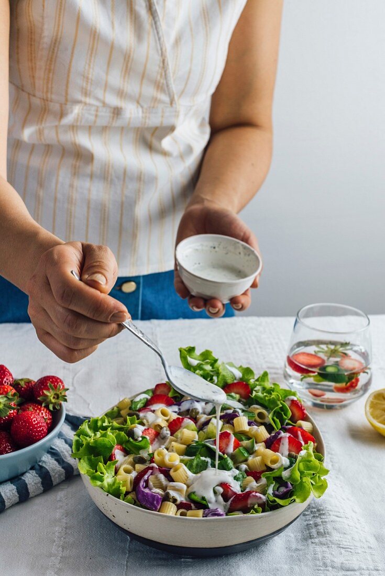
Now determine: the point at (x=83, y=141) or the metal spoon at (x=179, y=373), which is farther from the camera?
point at (x=83, y=141)
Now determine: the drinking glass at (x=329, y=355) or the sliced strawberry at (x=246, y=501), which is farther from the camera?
drinking glass
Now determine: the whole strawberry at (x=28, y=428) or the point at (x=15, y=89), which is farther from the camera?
point at (x=15, y=89)
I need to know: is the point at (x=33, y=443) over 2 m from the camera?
no
